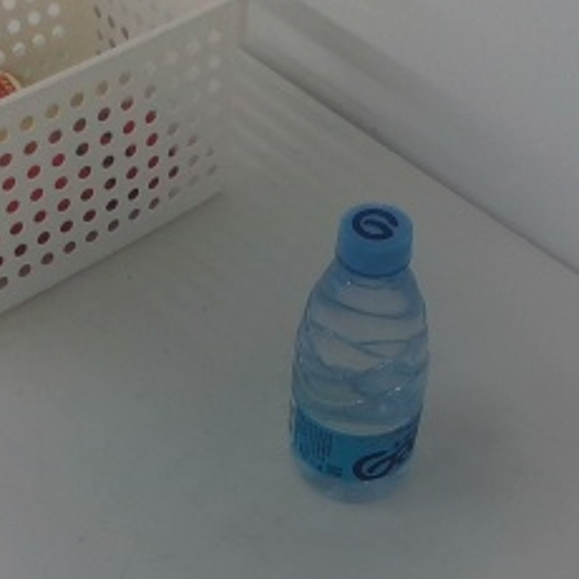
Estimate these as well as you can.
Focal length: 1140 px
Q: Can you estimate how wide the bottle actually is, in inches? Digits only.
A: 2.4
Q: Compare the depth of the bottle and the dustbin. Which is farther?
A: dustbin
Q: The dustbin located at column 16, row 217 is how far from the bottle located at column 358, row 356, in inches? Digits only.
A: 8.9
